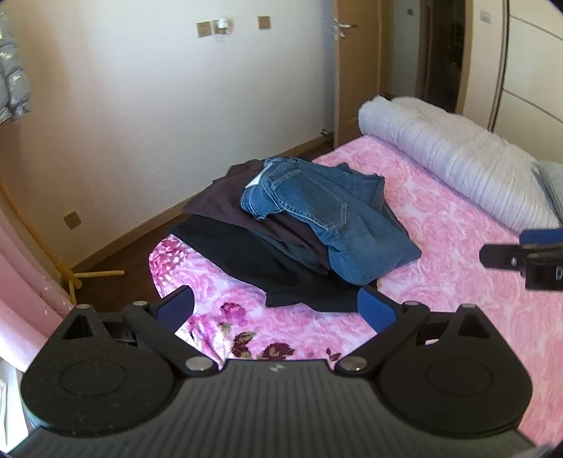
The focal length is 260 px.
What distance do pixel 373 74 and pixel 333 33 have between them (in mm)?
597

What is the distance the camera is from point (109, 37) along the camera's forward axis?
2.580 feet

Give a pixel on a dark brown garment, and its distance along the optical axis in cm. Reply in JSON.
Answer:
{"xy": [225, 201], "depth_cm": 62.8}

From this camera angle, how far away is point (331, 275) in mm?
506

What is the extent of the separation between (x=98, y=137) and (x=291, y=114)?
1322mm

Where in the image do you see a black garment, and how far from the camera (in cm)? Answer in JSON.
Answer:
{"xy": [246, 257], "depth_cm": 54.7}

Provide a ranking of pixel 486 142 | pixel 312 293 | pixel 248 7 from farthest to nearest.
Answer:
pixel 248 7 → pixel 486 142 → pixel 312 293

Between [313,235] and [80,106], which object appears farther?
[80,106]

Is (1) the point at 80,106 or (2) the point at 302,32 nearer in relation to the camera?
(1) the point at 80,106

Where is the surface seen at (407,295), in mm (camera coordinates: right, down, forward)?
(285, 145, 513)

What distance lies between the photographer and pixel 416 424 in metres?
0.036

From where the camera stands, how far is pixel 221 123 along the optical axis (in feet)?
4.895

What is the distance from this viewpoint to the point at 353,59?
1.693 m

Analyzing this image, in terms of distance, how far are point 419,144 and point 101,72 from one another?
1412 millimetres

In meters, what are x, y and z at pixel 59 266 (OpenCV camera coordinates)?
(-1.077, 0.181, 0.958)

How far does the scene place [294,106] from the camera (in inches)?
69.89

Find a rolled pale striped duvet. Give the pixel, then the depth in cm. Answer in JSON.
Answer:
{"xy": [454, 166], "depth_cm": 71.3}

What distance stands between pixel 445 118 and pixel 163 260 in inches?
49.76

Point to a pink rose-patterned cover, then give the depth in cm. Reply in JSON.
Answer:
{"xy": [457, 282], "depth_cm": 52.1}

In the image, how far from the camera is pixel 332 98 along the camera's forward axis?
6.450 feet

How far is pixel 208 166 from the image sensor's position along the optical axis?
1.596 metres
